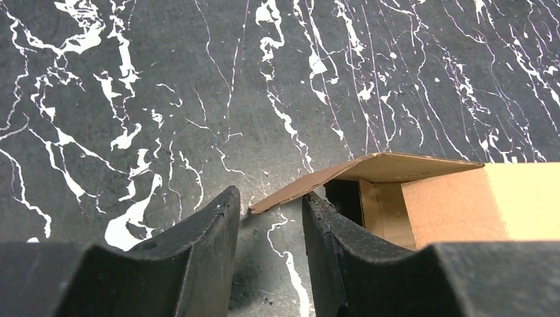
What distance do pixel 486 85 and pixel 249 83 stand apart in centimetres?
24.0

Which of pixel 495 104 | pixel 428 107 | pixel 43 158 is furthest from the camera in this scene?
pixel 495 104

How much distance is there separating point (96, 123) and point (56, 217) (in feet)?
0.203

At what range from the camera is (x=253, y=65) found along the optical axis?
0.734ft

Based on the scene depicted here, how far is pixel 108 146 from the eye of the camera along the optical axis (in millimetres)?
182

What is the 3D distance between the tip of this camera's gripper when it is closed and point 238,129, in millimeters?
74

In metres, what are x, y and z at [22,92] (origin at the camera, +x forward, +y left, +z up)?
(0.178, 0.160, 0.044)

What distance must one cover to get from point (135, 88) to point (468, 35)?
12.86 inches

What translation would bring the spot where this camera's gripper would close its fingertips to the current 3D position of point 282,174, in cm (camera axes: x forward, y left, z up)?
(5.6, -0.8, 0.8)

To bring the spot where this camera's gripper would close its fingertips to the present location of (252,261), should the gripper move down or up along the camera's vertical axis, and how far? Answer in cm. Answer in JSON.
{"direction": "down", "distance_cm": 4.7}

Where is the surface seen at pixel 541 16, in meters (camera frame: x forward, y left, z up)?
(0.335, -0.316, 0.171)

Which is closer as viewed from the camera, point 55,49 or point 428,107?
point 55,49

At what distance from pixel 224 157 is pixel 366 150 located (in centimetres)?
11.2

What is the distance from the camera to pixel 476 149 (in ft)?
0.840

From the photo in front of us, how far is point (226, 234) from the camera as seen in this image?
11.1cm

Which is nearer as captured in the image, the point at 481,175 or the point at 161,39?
the point at 481,175

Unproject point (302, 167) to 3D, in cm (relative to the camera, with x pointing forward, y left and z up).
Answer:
(21.1, -2.0, -0.5)

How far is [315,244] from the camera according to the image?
10.4 centimetres

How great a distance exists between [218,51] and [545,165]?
0.217 m

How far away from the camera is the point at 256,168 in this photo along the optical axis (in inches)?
7.95

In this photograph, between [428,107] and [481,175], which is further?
[428,107]

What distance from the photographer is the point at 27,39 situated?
0.616ft

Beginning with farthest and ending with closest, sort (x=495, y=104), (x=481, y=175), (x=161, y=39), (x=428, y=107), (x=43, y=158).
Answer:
(x=495, y=104), (x=428, y=107), (x=161, y=39), (x=43, y=158), (x=481, y=175)

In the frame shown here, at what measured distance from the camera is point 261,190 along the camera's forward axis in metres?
0.199

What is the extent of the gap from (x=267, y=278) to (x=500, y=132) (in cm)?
25.9

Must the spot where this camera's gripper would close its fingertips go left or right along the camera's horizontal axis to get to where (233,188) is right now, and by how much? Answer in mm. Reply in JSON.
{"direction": "left", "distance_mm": 19}

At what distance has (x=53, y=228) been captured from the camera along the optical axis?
163mm
